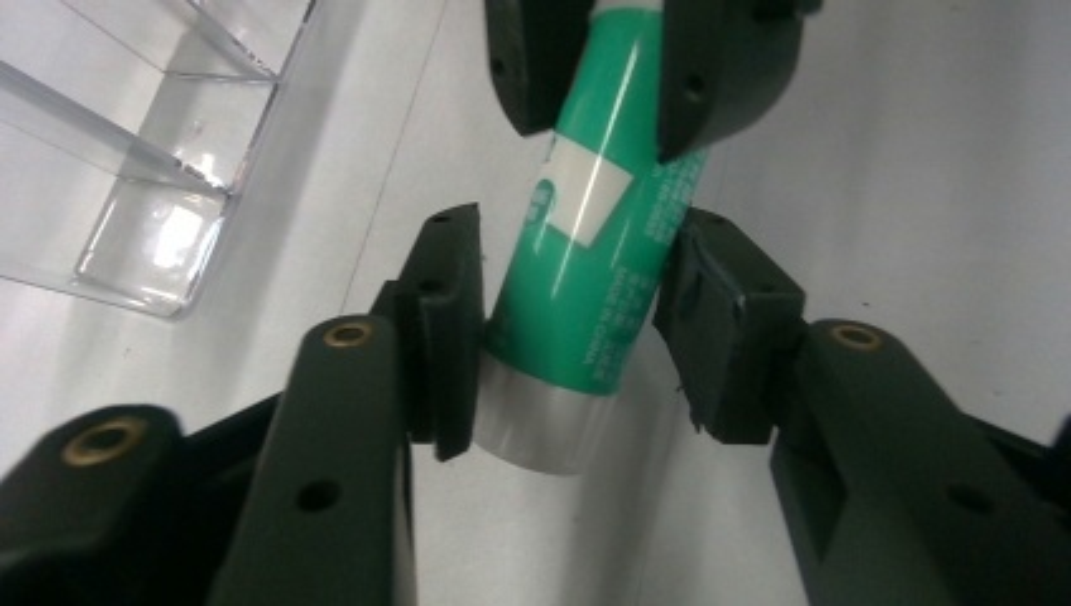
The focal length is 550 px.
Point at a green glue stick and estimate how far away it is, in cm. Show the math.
Pixel: (612, 198)
Opposite edges: (528, 213), (664, 260)
Apparent size = √((664 - 528)² + (260 - 213)²) = 144 px
True size ≈ 2.2 cm
Distance from the camera = focal length · true size / apparent size = 550 · 2.2 / 144 = 8.4 cm
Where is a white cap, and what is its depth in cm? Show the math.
Pixel: (541, 422)
Opposite edges: (518, 462), (545, 386)
Apparent size = √((545 - 518)² + (462 - 386)²) = 81 px
True size ≈ 1.3 cm
Distance from the camera = focal length · true size / apparent size = 550 · 1.3 / 81 = 8.8 cm
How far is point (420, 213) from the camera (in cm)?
15.1
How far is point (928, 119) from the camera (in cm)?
11.9
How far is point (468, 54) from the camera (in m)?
0.16
